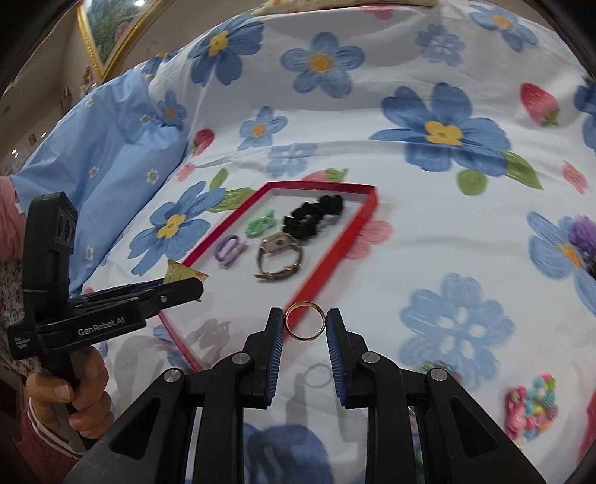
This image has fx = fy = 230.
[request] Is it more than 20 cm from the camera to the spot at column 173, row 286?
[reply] No.
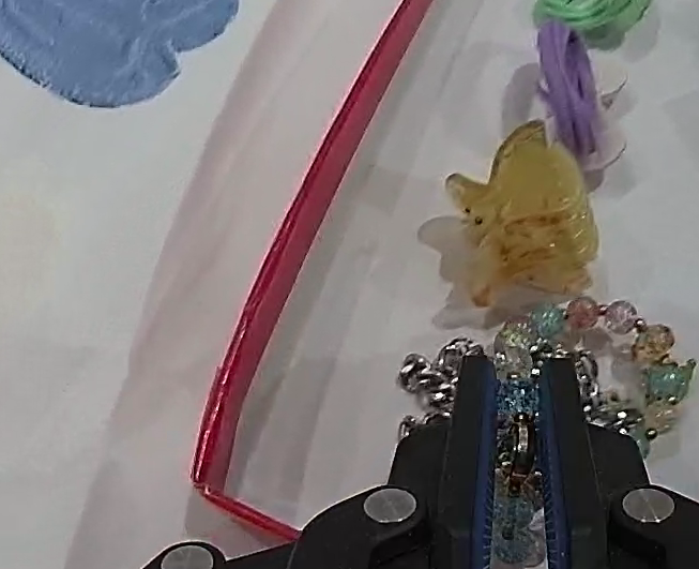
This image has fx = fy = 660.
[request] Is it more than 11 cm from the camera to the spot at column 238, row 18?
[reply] Yes.
